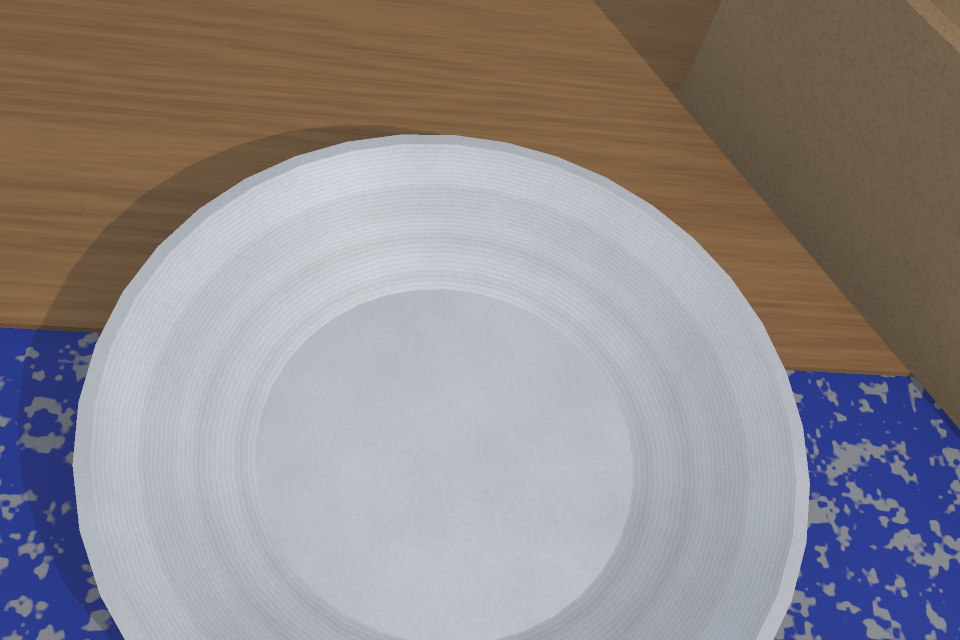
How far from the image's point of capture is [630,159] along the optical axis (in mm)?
279

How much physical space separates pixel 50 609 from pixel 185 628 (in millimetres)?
37

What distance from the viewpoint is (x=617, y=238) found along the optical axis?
0.242 metres

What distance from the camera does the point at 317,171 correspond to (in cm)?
23.4

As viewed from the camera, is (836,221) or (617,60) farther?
(617,60)

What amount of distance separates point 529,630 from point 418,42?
0.566 ft

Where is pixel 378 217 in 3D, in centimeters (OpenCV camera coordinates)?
(-2.5, -2.5, 24.0)

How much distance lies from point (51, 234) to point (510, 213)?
113 millimetres

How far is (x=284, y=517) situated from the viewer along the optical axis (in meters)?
0.209

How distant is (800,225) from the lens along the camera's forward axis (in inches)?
10.63

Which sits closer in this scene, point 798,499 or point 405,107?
point 798,499

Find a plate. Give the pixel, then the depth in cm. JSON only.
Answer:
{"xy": [438, 414], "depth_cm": 22.6}

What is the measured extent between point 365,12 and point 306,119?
1.81 inches

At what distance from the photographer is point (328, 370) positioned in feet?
0.747

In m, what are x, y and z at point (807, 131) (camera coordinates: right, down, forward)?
(0.085, -0.049, 0.254)

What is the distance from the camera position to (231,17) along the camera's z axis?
28.5 cm

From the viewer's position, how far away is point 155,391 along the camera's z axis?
206 mm

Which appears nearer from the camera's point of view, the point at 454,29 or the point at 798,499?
the point at 798,499
